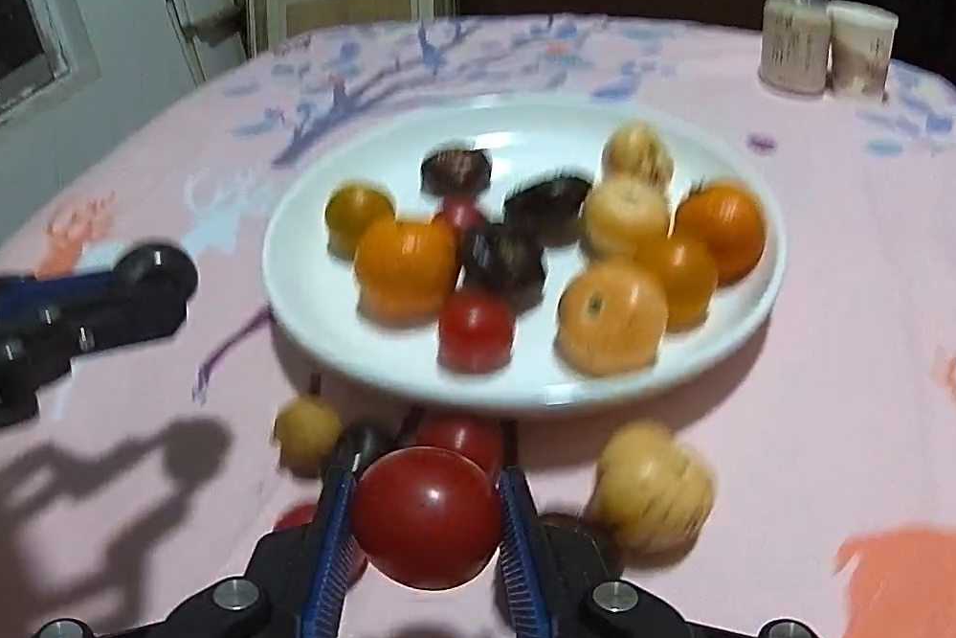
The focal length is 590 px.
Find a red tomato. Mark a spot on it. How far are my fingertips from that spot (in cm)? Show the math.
Where the fingertips would meet: at (433, 499), depth ≈ 12.9 cm
Red tomato: at (426, 511), depth ≈ 10.8 cm
Ahead = object depth − fingertip depth = 10.8 − 12.9 = -2.1 cm
Right of the fingertips ≈ -0.2 cm
Down from the fingertips ≈ -0.4 cm
Total distance = √(ahead² + right² + down²) = √((-2.1)² + (-0.2)² + (-0.4)²) = 2.1 cm
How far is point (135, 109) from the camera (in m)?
1.351
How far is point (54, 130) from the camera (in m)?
1.168
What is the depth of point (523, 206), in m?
0.285
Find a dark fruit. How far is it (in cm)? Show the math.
Pixel: (458, 169)
Edges: (421, 171), (490, 171)
Size in pixels = 490 − 421 = 69 px
True size ≈ 4.0 cm
Distance from the camera = focal length × true size ÷ size in pixels = 590 × 4.0 ÷ 69 = 34.2 cm
